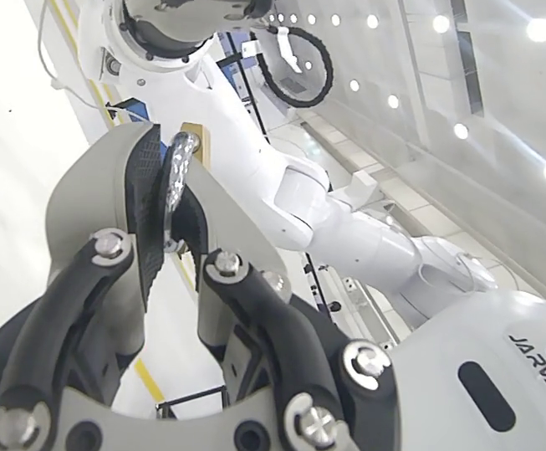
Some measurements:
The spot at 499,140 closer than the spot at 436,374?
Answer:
no
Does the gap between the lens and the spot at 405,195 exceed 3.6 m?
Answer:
yes
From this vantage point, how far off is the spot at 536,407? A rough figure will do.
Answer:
0.42 m
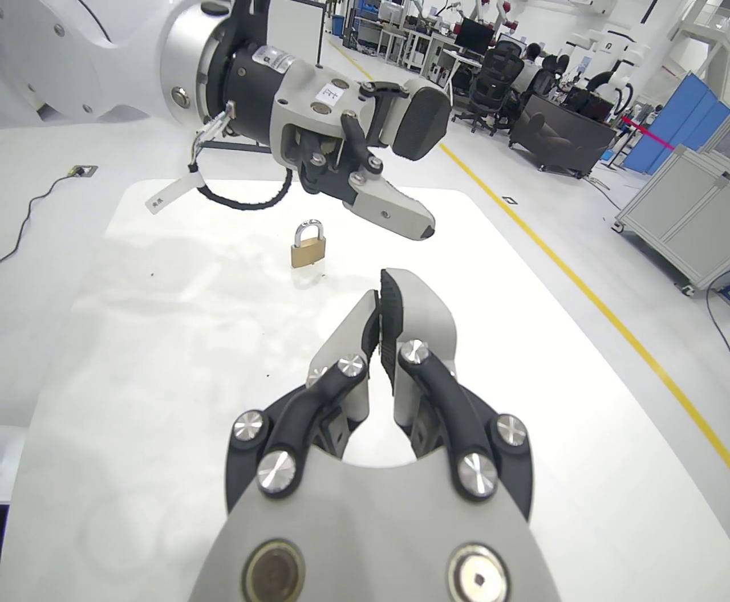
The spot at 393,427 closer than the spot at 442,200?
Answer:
yes
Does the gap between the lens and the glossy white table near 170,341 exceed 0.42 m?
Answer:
no
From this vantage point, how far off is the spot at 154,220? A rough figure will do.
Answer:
0.35 m
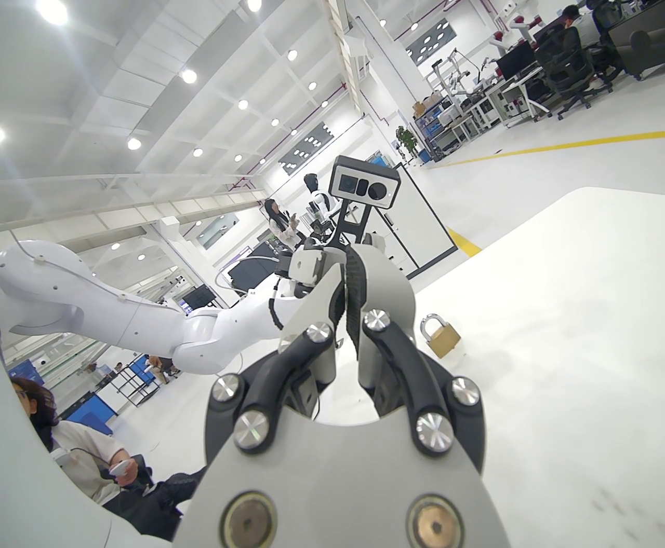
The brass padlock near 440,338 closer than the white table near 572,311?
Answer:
no
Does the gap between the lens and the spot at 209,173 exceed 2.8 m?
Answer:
yes
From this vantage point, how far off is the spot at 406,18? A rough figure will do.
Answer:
5.37 m
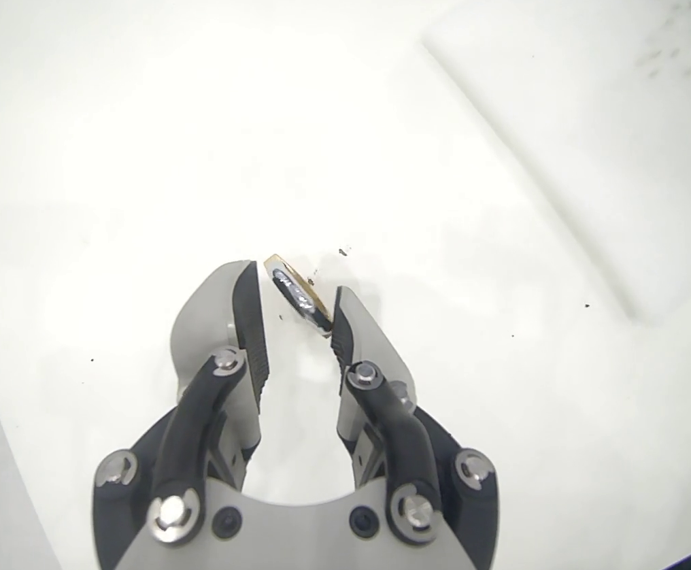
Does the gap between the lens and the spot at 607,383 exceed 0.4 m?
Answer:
no
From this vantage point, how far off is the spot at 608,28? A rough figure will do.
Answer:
0.19 m
